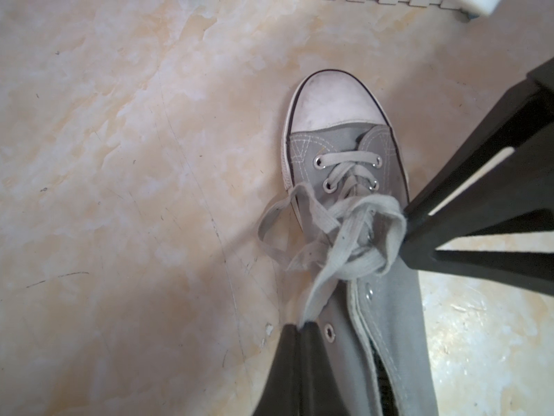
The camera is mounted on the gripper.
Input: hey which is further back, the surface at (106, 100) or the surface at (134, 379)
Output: Probably the surface at (106, 100).
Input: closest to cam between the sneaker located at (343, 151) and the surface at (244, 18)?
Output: Pretty sure it's the sneaker located at (343, 151).
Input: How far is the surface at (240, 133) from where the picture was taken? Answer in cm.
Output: The camera is 20.8cm from the surface at (240, 133).
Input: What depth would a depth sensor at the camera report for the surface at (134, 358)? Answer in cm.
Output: The surface at (134, 358) sits about 17.5cm away.
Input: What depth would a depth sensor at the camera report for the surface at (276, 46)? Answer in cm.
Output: I'd say 22.6cm.
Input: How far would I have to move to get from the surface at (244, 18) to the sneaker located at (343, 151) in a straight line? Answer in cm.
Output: roughly 18.7cm
